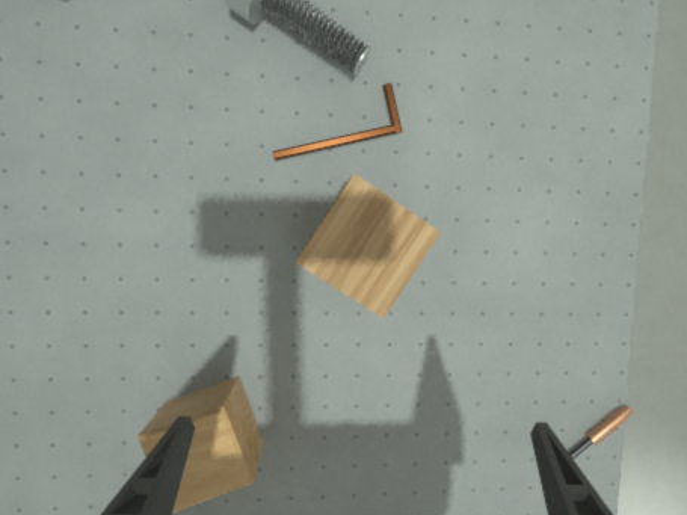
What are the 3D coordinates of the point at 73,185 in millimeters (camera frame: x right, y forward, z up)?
(-129, 227, 35)

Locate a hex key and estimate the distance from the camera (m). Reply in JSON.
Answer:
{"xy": [352, 136], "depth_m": 0.225}

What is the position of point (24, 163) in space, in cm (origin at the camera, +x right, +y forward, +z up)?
(-15.0, 22.5, 4.5)

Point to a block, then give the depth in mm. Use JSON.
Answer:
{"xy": [213, 443], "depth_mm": 203}

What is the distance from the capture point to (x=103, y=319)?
23.4 centimetres

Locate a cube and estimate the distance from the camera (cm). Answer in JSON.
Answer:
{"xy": [367, 246], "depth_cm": 19.0}

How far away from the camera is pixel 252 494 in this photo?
247mm

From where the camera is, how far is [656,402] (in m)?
1.081

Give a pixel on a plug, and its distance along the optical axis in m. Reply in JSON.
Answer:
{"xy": [603, 429], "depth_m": 0.245}

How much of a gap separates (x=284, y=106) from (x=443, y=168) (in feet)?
0.286

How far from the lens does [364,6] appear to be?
0.222 m

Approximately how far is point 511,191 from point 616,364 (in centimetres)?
12.0

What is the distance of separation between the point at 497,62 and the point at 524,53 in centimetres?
1.6

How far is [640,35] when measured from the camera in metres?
0.229

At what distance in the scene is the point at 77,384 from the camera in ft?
0.777

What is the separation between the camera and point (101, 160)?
0.741 feet

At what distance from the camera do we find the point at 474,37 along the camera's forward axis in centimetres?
22.6
